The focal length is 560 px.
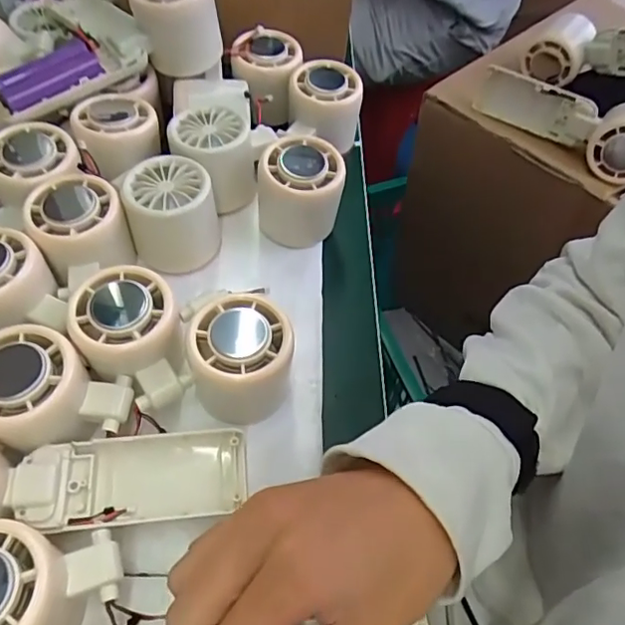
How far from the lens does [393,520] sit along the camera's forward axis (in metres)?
0.227

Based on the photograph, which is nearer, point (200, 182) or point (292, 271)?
point (200, 182)

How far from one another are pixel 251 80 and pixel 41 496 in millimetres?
324

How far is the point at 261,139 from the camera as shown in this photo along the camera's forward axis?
401mm

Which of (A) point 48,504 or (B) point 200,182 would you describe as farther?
(B) point 200,182

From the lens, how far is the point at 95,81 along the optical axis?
371 millimetres

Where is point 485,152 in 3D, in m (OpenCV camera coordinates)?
(0.170, -0.157, 0.555)

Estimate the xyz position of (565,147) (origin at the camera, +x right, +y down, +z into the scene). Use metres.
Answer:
(0.233, -0.152, 0.518)

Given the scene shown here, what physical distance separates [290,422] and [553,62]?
1.512 feet

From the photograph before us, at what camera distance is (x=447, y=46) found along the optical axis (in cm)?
88.9

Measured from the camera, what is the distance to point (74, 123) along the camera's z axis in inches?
14.50

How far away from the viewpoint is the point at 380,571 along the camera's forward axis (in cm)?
21.8

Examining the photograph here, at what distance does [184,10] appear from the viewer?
1.236 ft

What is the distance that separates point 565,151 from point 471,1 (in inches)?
19.71

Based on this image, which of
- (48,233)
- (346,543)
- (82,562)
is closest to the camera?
(346,543)

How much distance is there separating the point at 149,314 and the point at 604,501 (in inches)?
9.86

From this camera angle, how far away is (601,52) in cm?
52.6

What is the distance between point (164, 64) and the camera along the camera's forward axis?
40.9 centimetres

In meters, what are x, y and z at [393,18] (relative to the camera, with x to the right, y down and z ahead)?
(0.123, -0.448, 0.857)

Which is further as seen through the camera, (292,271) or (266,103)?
(266,103)

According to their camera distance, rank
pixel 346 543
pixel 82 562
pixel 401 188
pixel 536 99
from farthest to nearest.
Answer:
pixel 401 188, pixel 536 99, pixel 82 562, pixel 346 543

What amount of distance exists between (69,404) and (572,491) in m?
0.266

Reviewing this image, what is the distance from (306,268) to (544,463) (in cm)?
19.3
